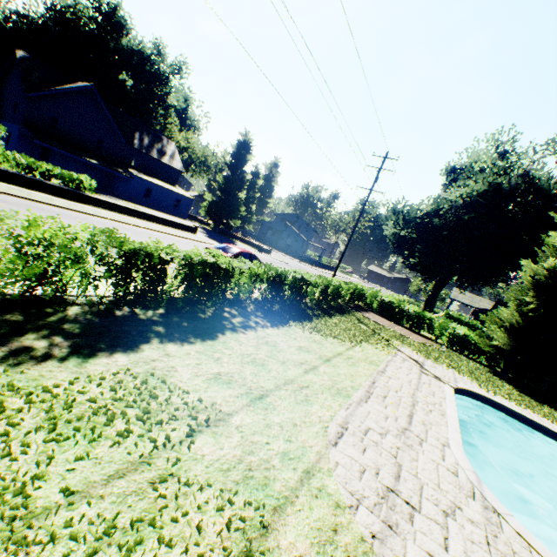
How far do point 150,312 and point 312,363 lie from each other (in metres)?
4.83

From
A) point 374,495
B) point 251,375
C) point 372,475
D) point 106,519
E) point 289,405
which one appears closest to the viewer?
point 106,519

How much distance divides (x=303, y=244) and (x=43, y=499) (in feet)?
222

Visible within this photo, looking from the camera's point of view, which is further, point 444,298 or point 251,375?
point 444,298

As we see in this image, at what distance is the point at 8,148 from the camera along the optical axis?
31.0m

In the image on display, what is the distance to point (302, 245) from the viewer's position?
68.0 metres

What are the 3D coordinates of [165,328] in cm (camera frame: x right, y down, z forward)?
(-278, 123, 687)

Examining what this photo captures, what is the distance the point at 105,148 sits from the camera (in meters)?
36.7

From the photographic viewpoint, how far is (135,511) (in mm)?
2854

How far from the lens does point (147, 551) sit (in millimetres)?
2576

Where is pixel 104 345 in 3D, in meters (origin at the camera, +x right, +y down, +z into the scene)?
(-3.28, 1.28, 5.27)

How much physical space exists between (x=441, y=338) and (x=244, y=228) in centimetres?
4968

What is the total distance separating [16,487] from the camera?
259 cm

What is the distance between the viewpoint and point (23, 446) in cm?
302

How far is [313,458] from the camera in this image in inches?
180

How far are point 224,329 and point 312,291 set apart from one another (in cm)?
805

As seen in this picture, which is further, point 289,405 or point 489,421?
point 489,421

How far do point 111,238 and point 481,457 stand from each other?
16835 mm

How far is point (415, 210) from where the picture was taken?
35906 millimetres

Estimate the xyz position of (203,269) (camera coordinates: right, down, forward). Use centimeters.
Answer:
(-220, -27, 813)

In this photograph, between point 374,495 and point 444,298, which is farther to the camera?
point 444,298

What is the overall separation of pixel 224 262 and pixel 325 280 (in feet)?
29.6

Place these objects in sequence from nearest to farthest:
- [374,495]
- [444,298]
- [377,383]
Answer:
[374,495] < [377,383] < [444,298]
